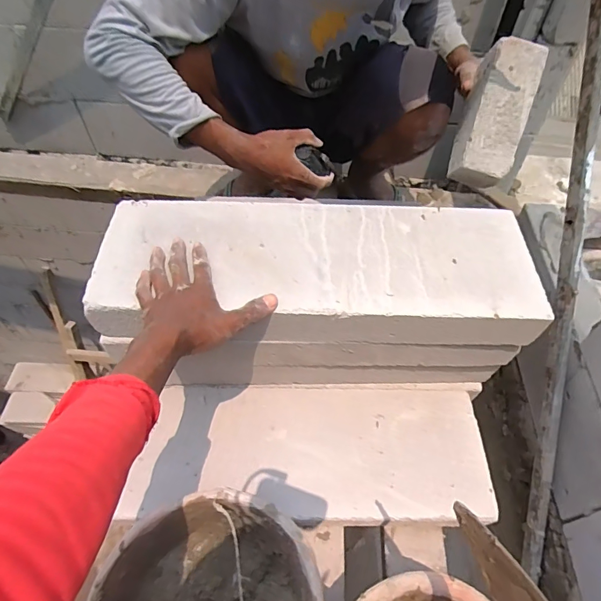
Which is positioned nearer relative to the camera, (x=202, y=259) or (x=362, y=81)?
(x=202, y=259)

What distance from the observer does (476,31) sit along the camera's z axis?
41.36 inches

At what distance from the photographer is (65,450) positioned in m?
0.277

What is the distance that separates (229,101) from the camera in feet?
2.430

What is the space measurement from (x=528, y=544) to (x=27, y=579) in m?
0.831

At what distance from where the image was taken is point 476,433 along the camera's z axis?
666 mm

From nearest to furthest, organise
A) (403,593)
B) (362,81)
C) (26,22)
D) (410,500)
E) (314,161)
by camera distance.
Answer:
(403,593)
(410,500)
(314,161)
(362,81)
(26,22)

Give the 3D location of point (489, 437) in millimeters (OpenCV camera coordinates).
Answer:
(448, 324, 993)

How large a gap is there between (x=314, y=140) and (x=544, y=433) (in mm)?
634

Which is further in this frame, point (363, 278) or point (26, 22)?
point (26, 22)

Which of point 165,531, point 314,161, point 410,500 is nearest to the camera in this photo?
point 165,531

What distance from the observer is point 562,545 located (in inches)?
27.97

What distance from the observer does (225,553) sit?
587 millimetres

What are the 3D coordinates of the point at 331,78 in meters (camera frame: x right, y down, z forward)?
(0.058, -0.410, 0.776)

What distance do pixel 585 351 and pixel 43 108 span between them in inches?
65.47

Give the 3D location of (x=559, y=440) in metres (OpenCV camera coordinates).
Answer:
(0.457, 0.247, 0.738)

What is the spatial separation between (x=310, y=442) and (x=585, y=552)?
458mm

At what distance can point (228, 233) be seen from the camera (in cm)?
60.3

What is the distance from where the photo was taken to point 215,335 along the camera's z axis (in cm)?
45.4

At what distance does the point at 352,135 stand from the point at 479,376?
0.492m

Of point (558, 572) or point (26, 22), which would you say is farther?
point (26, 22)

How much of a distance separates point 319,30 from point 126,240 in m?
0.455

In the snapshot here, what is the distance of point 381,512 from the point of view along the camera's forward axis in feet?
1.983
